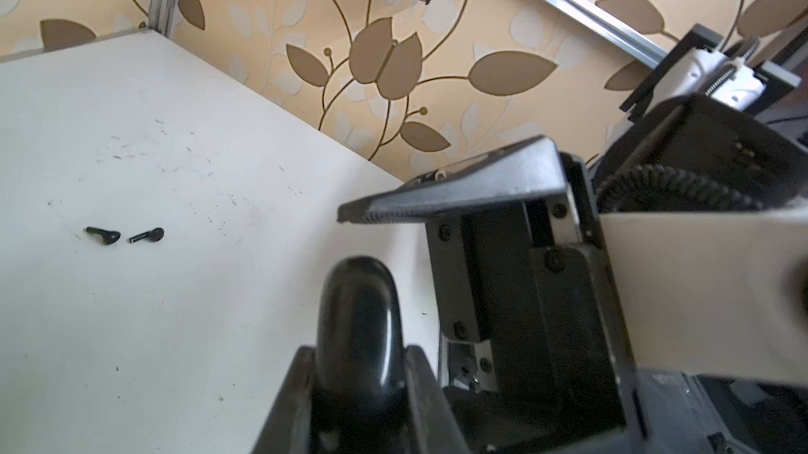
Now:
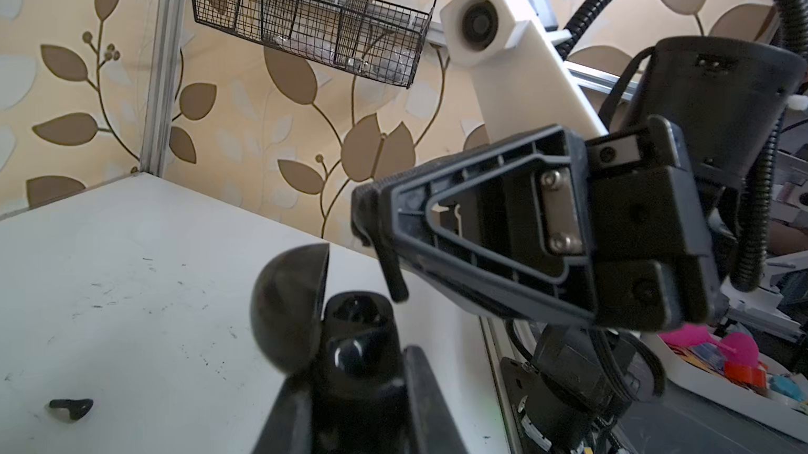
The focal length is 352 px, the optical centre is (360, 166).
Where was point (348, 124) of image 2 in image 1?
[362, 23]
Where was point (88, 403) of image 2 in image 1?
[116, 235]
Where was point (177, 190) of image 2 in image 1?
[184, 55]
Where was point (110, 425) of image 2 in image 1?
[135, 253]
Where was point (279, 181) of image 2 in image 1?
[286, 66]
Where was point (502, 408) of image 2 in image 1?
[442, 296]
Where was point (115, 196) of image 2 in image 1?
[125, 51]
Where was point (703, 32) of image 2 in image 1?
[742, 7]
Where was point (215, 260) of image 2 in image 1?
[220, 134]
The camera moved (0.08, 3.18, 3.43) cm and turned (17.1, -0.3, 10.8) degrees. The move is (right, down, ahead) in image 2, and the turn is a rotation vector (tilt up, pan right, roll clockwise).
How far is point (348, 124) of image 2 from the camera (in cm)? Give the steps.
Same point in image 1: (362, 23)
Lens distortion: small, but non-square pixels can throw off triangulation
Depth ≈ 70.5 cm
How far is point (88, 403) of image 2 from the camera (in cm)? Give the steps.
Same point in image 1: (116, 235)
Lens distortion: small, but non-square pixels can throw off triangulation
Depth ≈ 29.8 cm
